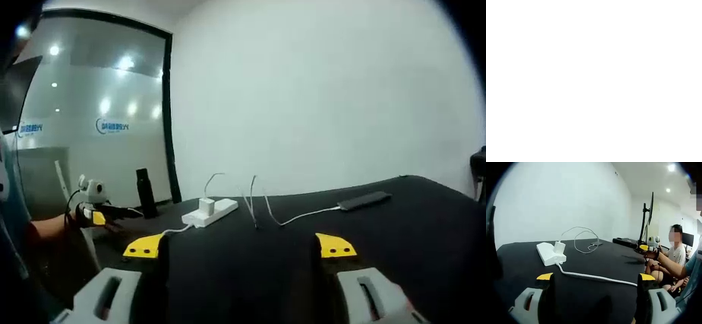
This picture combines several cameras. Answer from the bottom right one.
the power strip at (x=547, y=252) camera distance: 250 millimeters.
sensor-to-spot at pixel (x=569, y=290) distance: 143 millimeters.
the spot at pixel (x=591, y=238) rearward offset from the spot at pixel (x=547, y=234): 459 millimeters.
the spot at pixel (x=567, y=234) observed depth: 677 millimeters.
